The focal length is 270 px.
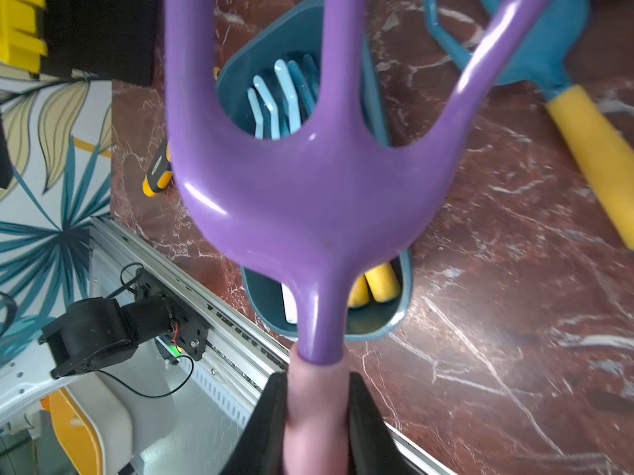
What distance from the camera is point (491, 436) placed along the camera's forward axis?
23.9cm

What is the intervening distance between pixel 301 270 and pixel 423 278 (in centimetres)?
20.6

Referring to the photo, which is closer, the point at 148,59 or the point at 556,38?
the point at 556,38

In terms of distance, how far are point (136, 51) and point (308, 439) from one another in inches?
19.45

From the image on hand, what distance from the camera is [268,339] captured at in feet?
1.23

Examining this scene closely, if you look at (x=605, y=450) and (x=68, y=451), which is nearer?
(x=605, y=450)

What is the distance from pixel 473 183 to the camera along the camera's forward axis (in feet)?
0.71

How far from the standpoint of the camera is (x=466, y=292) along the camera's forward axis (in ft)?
0.76

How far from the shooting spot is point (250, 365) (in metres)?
0.39

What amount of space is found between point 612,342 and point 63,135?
31.43 inches

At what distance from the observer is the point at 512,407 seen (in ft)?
0.74

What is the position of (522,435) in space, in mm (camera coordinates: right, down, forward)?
(170, 153, 227)

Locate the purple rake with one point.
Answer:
[311,198]

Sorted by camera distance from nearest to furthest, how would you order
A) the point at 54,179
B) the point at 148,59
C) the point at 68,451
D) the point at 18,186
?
the point at 148,59 < the point at 18,186 < the point at 54,179 < the point at 68,451

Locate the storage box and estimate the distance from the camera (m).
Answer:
(377, 324), 0.212 m

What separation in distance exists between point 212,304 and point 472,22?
44.1 cm

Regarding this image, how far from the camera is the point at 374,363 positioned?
0.29 m

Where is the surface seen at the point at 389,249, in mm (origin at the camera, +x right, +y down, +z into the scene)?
(20, 3, 75)

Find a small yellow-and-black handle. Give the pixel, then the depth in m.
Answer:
[156,175], 0.403 m

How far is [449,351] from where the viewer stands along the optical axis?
0.807 feet
